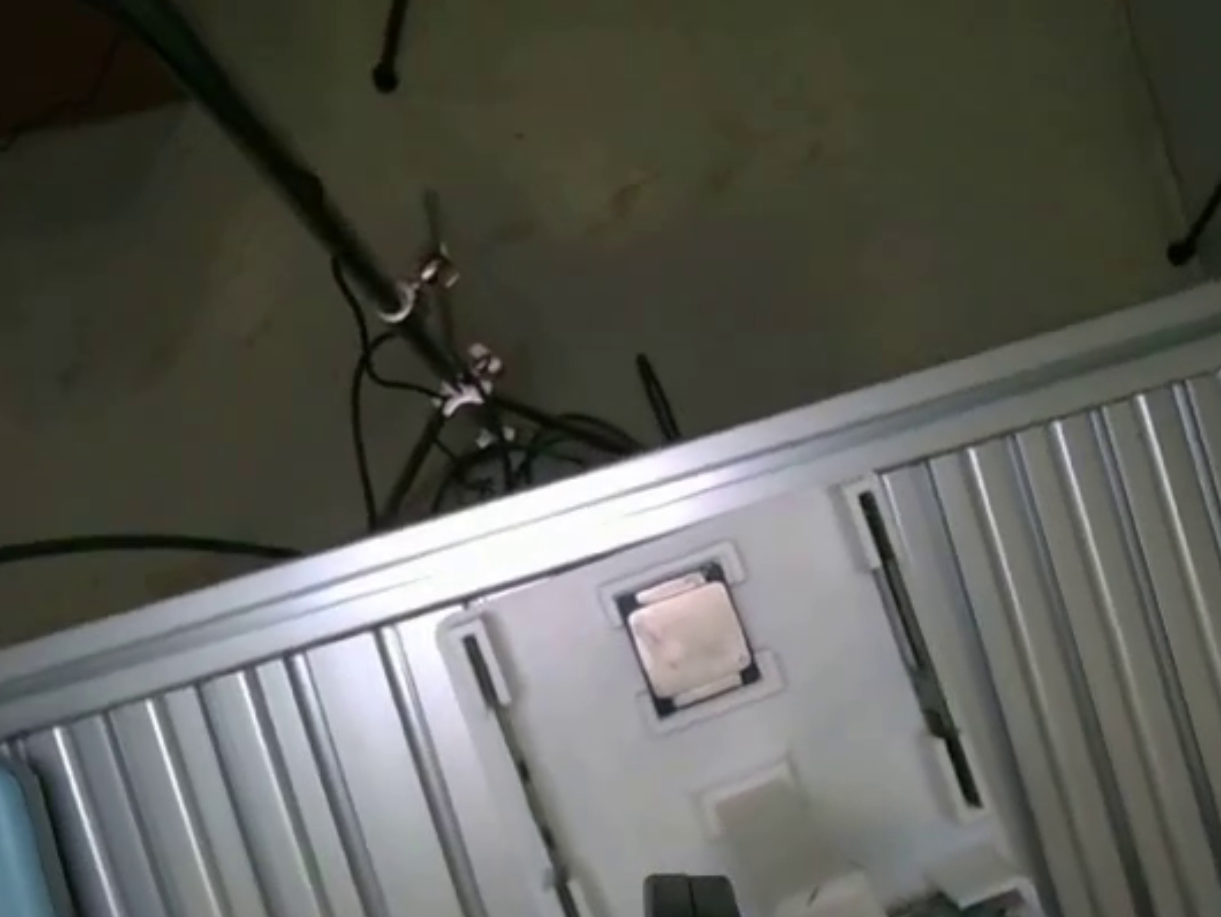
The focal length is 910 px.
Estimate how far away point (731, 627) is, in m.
0.367
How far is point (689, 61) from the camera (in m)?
1.275
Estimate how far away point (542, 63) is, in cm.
126.4
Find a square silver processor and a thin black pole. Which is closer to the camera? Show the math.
Square silver processor: pixel (687, 634), depth ≈ 36.7 cm
Thin black pole: pixel (1185, 247), depth ≈ 126.4 cm
Compare the depths: 36.7 < 126.4
Closer to the camera: square silver processor
